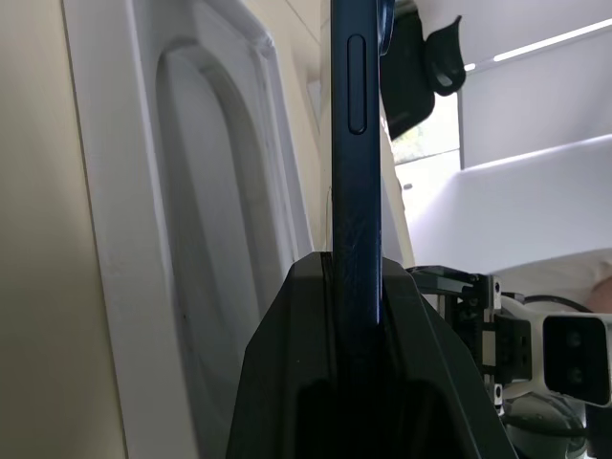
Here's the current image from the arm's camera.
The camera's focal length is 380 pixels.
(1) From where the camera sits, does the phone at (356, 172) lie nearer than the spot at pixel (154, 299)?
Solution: yep
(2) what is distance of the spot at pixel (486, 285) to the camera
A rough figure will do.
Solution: 22 centimetres
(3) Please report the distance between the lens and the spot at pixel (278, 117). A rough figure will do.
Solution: 20 centimetres
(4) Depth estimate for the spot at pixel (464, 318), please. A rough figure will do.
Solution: 22 centimetres
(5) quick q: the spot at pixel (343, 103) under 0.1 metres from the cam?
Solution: yep
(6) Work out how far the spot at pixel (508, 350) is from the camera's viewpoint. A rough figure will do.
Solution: 21 centimetres
